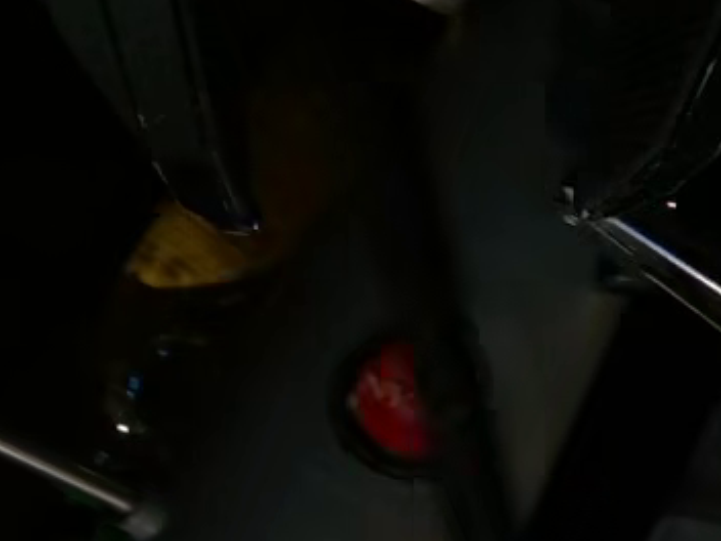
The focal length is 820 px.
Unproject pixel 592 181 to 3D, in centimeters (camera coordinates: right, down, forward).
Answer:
(3.0, -1.1, 10.7)

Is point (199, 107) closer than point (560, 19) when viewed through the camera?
Yes

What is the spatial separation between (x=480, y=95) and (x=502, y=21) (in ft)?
0.101

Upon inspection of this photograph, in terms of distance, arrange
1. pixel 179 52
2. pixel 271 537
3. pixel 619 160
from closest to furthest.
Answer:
pixel 179 52
pixel 619 160
pixel 271 537

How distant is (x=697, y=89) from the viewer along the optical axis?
3.20 inches

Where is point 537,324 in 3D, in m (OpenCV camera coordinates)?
(0.056, 0.017, 0.257)

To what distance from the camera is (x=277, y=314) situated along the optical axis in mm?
251

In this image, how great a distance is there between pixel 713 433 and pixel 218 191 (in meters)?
0.351

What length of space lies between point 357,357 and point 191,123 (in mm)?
159

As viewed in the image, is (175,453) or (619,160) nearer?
(619,160)

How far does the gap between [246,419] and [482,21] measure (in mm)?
157

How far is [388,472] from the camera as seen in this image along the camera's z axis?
23.2 centimetres

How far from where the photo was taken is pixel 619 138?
98 mm

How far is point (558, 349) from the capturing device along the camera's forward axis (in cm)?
26.2

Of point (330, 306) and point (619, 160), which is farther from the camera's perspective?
point (330, 306)

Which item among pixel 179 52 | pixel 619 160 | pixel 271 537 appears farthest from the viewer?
pixel 271 537

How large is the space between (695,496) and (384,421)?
0.208m

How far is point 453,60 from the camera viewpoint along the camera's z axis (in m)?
0.281

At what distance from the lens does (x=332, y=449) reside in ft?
0.759

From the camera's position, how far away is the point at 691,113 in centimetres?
8.4

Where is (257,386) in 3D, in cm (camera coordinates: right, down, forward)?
(-3.1, 3.4, 24.0)

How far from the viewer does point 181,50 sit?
0.077m

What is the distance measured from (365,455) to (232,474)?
0.039 metres
